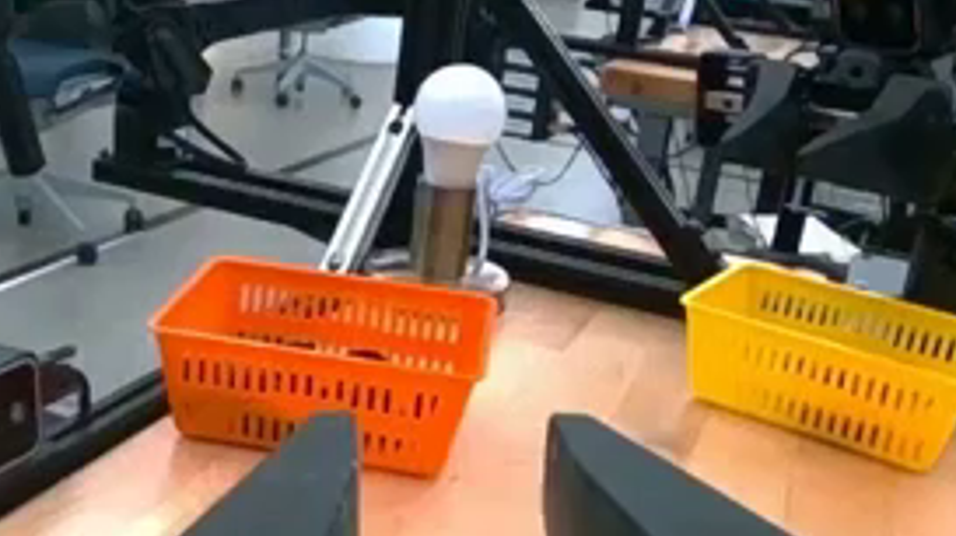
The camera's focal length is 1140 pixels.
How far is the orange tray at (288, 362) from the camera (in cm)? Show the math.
Actual span ≈ 14.0 cm
Opposite edges: (156, 335), (471, 388)
Apparent span = √((471 − 156)² + (388 − 335)²) = 319 px
Distance from the camera = focal length × actual span ÷ apparent span = 1140 × 14.0 ÷ 319 = 50.0 cm
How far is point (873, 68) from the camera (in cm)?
57.9
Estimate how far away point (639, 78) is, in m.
2.016
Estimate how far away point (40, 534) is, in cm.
44.2
